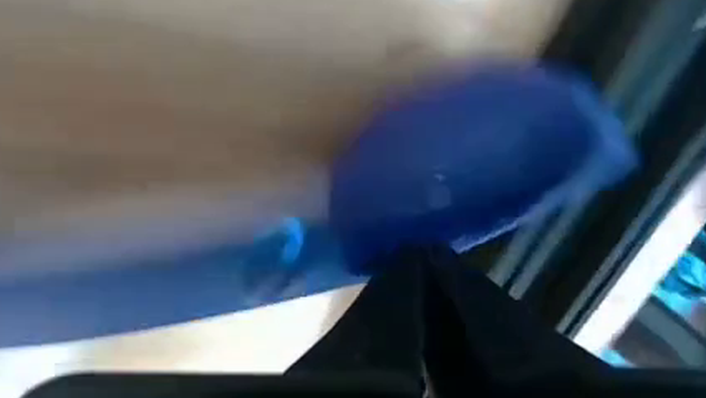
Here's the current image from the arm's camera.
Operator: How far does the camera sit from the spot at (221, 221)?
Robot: It's roughly 10.3 centimeters from the lens.
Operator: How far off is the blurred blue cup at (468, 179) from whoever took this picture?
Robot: 11.3 centimeters from the camera.
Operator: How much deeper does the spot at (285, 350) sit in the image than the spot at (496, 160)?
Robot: Looks like 2.6 centimeters.
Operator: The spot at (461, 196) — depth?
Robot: Depth: 11.3 centimeters.
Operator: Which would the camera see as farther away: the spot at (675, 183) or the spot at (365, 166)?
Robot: The spot at (675, 183), I'd say.
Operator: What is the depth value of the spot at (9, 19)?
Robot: About 6.6 centimeters from the camera.
